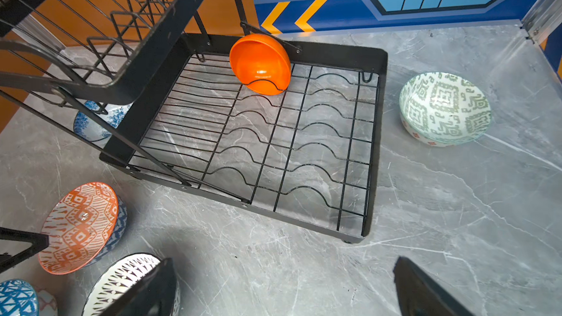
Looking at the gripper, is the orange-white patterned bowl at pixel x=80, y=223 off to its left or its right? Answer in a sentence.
From the hand's current position, the orange-white patterned bowl at pixel x=80, y=223 is to the left.
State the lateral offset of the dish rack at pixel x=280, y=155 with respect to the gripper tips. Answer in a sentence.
To be in line with the dish rack, the fingertips should slide 4 mm left.
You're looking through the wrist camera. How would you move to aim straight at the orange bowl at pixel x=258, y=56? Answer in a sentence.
To center the orange bowl at pixel x=258, y=56 on the tool axis, the gripper moves 41 mm left and 42 mm up.
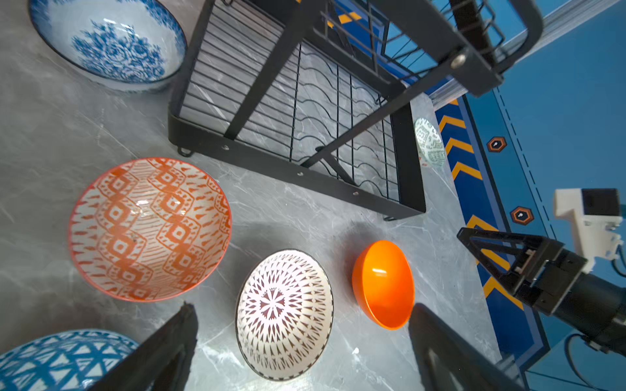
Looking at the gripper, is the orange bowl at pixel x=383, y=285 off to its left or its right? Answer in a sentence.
From the hand's current position, the orange bowl at pixel x=383, y=285 is to the right.
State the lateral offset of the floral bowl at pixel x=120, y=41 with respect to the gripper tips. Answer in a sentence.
To be in line with the floral bowl at pixel x=120, y=41, the fingertips should slide 211 mm left.
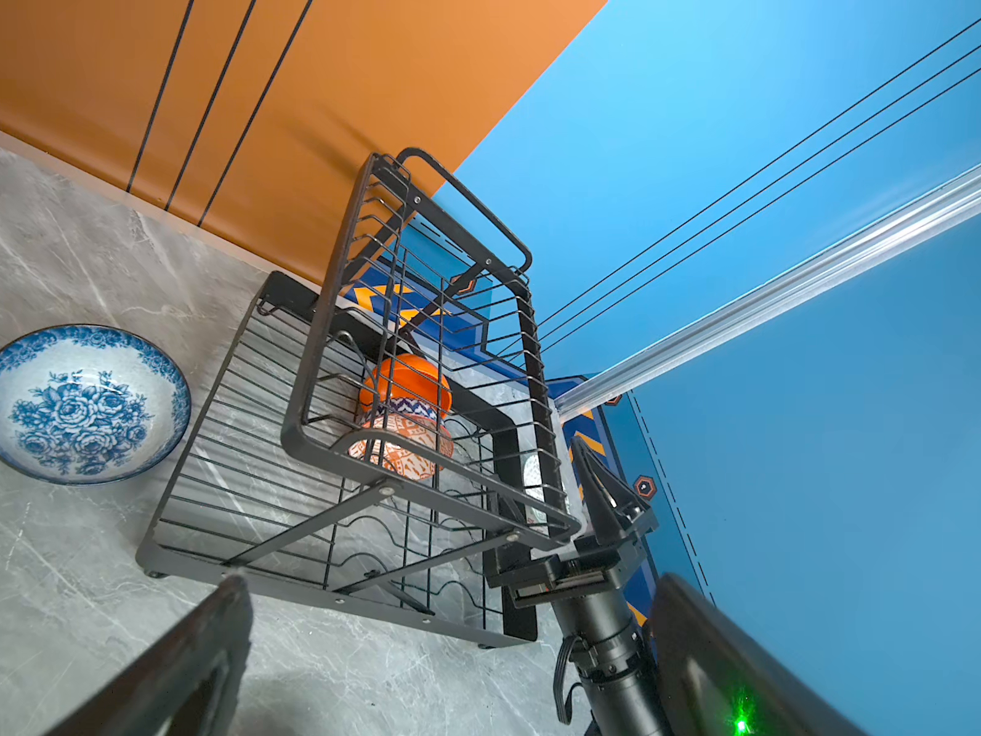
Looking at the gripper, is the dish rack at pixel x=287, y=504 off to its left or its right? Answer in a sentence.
From the hand's current position, the dish rack is to the left.
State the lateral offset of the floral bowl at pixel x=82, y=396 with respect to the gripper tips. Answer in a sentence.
To be in line with the floral bowl, the fingertips should slide 294 mm left.
